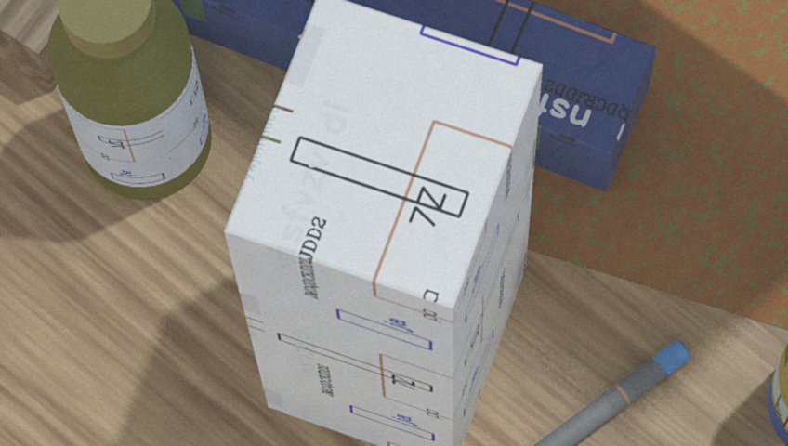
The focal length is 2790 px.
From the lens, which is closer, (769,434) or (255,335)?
(255,335)

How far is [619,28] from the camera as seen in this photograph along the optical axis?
101.9 centimetres

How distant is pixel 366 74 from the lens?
801mm

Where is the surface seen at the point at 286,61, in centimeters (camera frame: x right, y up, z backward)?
(-3.9, 5.8, -100.7)

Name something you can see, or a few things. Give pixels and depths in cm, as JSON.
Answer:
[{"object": "bottle", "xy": [131, 93], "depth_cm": 91.1}]

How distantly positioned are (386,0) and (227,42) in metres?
0.067

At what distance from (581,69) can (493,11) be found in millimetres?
37

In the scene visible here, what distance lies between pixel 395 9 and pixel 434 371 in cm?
17.7

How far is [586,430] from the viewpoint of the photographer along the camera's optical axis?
966 millimetres

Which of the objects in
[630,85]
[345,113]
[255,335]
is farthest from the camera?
[630,85]

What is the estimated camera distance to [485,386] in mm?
979

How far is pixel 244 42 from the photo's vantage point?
3.298ft

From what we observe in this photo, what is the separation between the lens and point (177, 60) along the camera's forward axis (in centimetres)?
91.7

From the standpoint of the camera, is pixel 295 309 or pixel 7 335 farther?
pixel 7 335

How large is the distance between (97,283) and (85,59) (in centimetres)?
11.8

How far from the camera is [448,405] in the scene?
88.4cm

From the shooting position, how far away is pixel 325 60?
2.632 feet

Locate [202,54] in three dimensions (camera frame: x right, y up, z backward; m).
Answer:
(-0.070, 0.062, -1.020)
